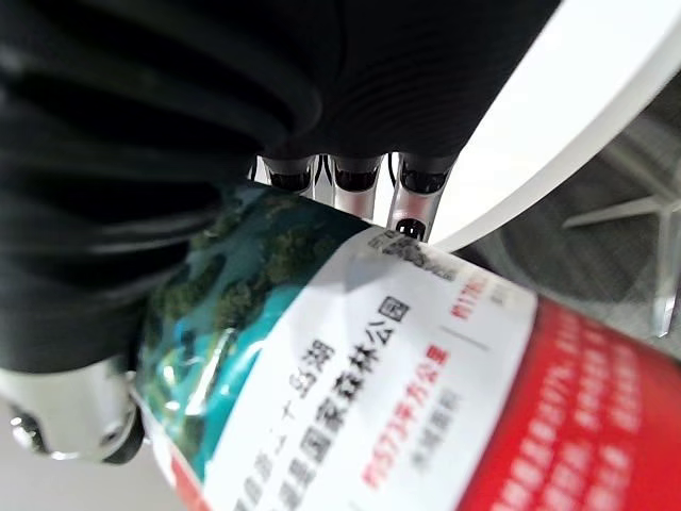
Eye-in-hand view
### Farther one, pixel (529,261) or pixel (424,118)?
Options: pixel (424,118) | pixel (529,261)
pixel (529,261)

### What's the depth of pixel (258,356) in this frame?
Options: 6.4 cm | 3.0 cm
6.4 cm

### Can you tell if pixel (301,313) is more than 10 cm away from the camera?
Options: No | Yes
No

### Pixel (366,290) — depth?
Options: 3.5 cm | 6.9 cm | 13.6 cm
6.9 cm

